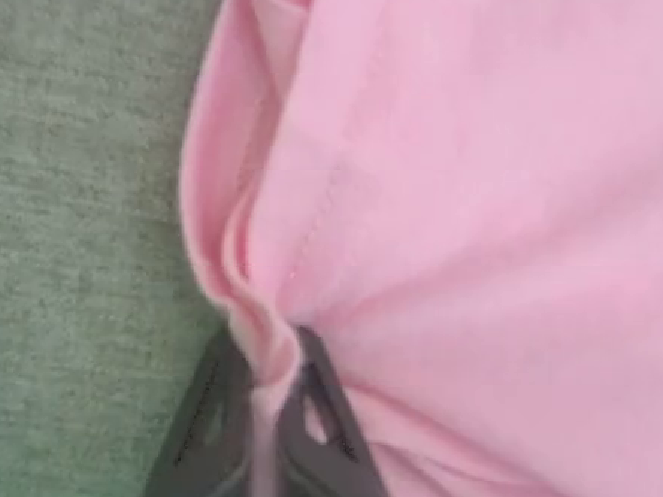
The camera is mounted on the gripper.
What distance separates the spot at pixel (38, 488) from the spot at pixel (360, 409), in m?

0.045

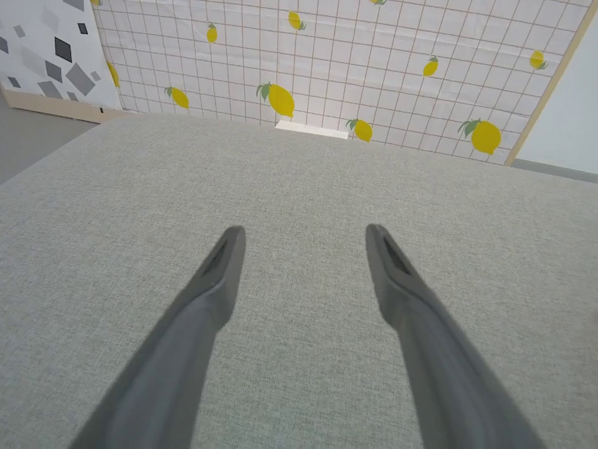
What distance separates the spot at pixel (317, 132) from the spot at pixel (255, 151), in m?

0.531

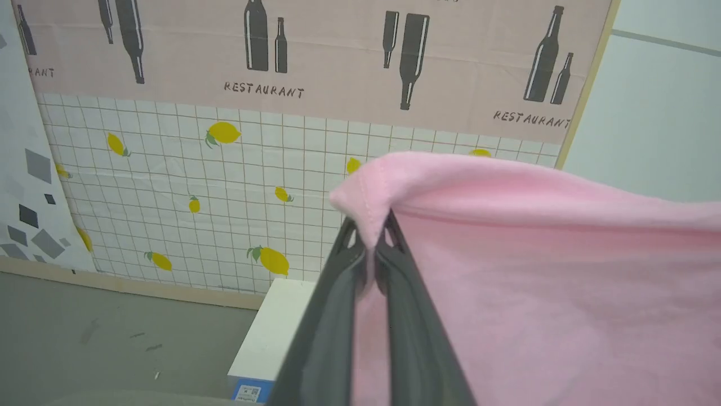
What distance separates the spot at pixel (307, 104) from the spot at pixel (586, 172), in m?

0.775

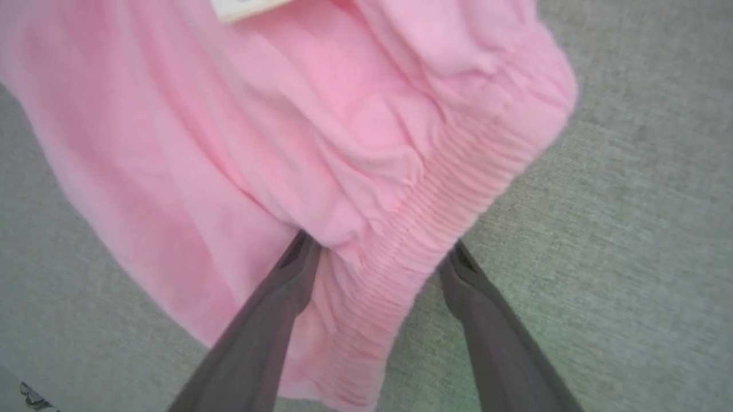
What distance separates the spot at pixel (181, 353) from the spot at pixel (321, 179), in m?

0.096

